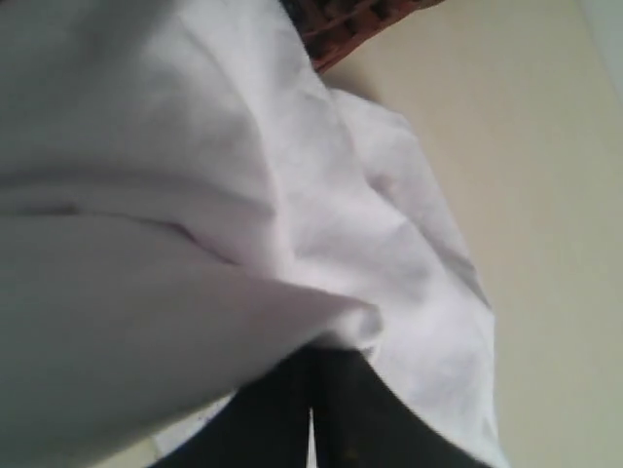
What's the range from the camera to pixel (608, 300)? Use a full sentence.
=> Pixel (608, 300) is at a depth of 329 millimetres.
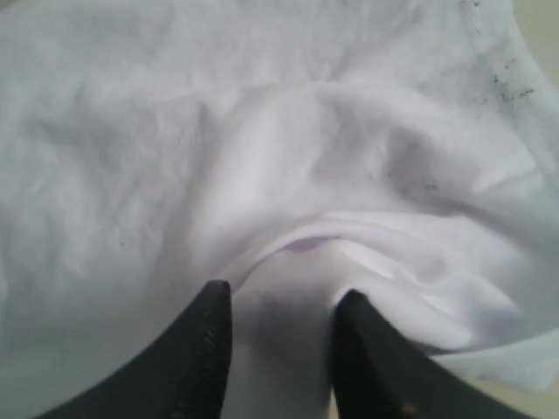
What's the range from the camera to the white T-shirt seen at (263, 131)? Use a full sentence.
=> The white T-shirt seen at (263, 131) is at a depth of 216 millimetres.
